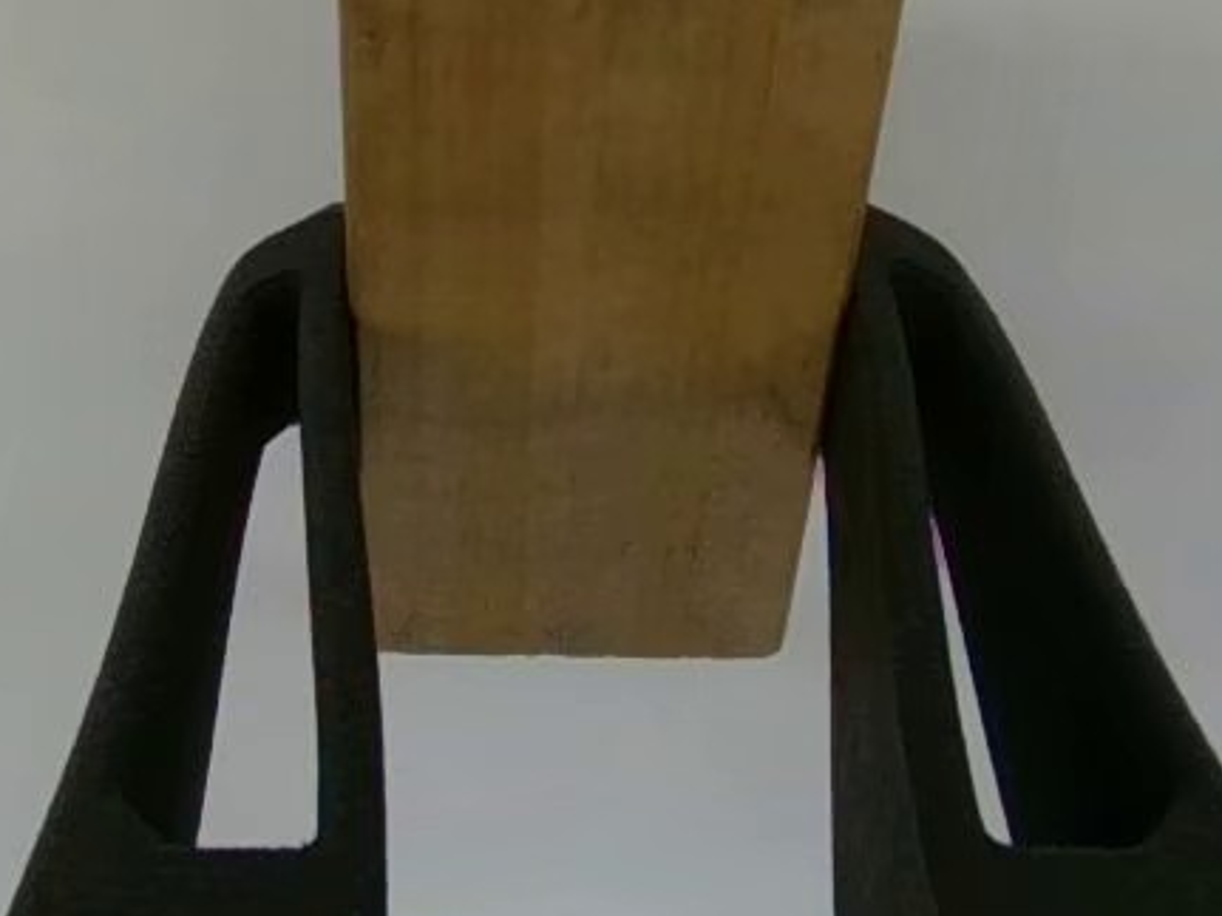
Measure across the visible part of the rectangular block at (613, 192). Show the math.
Real size: about 3.5 cm
Endpoints: (347, 192), (866, 192)
Size in the image = 866 - 347 = 519 px
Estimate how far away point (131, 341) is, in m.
0.264
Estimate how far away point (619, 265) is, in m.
0.126
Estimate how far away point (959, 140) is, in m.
0.241
